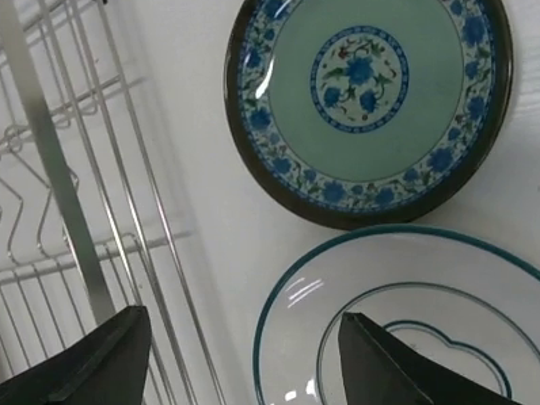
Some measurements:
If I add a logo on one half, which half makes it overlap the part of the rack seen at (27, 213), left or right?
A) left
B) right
A)
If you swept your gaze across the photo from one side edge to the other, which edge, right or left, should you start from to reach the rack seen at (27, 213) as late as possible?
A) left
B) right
B)
